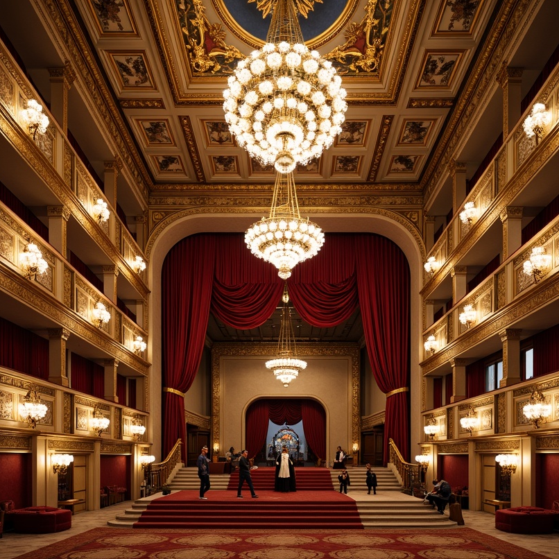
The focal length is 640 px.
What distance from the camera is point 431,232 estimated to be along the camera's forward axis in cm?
1942

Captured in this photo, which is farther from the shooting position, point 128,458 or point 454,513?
point 128,458

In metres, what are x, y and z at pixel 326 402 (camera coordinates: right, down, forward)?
(2.24, 5.89, 30.27)

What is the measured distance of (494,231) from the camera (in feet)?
44.6

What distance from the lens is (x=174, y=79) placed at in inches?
567

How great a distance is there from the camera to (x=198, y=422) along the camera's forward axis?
28004 mm

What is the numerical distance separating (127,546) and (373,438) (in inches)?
830

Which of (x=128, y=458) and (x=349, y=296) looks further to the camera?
(x=349, y=296)

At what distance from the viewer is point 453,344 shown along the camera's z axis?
1568 cm

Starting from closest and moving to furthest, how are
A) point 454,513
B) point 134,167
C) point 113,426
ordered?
point 454,513 → point 113,426 → point 134,167

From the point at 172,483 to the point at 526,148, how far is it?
13122 millimetres

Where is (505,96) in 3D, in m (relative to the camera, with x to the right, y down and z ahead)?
(4.41, -3.58, 12.61)

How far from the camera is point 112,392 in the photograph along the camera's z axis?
15.6 meters

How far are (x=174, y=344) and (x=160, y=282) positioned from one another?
2.03 m

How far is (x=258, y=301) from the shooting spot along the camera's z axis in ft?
68.0

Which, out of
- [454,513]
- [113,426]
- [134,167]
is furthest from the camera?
[134,167]

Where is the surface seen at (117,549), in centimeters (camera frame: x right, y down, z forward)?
(-230, 384, 893)

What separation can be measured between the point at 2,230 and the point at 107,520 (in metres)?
6.18

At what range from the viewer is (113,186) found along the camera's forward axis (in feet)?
53.1

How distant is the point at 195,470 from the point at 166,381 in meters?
2.89

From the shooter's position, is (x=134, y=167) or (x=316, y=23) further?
(x=134, y=167)

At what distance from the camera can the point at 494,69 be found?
13062 millimetres

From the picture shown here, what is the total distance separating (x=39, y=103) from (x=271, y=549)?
7.98m
